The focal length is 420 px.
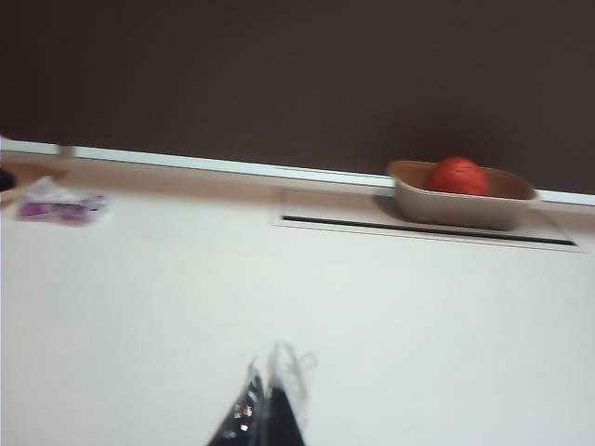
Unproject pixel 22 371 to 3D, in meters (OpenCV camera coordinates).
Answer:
(-0.190, 0.099, 0.285)

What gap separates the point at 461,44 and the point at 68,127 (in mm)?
537

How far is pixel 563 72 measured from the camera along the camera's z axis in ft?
1.798

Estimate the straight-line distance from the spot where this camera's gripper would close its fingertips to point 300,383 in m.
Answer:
0.217

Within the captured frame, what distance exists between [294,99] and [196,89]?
130mm

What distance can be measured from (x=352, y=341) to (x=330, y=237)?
16.8cm

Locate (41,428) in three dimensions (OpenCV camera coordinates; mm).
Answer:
(-156, 121, 250)

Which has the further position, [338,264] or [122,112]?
[122,112]

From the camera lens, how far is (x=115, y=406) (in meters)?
0.269

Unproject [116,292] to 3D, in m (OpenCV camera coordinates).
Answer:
(-0.163, 0.059, 0.366)

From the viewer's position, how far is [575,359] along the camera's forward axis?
350 mm

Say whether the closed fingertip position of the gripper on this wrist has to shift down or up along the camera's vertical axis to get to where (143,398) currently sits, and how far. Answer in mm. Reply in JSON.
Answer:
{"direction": "down", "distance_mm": 76}

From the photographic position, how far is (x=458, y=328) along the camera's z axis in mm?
371

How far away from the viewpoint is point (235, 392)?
28.8 cm

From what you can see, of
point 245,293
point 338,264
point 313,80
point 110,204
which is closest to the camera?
point 245,293

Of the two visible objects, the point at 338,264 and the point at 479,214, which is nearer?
the point at 338,264

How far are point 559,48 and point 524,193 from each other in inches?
7.30

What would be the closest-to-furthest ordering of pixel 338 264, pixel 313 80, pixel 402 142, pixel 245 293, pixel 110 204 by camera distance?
pixel 245 293 → pixel 338 264 → pixel 110 204 → pixel 313 80 → pixel 402 142

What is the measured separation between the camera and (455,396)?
30.4 centimetres

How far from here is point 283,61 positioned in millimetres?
543

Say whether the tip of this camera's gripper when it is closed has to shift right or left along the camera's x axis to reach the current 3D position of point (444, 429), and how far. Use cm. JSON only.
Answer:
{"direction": "right", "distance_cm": 10.1}

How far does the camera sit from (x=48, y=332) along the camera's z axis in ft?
1.042

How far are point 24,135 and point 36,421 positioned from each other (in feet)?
1.588

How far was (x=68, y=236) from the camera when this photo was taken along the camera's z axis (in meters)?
0.435

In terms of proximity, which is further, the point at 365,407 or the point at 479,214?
the point at 479,214

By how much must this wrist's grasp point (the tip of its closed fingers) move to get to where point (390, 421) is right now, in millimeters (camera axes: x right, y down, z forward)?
(65, 92, 185)

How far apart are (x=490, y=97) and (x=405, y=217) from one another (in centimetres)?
19.8
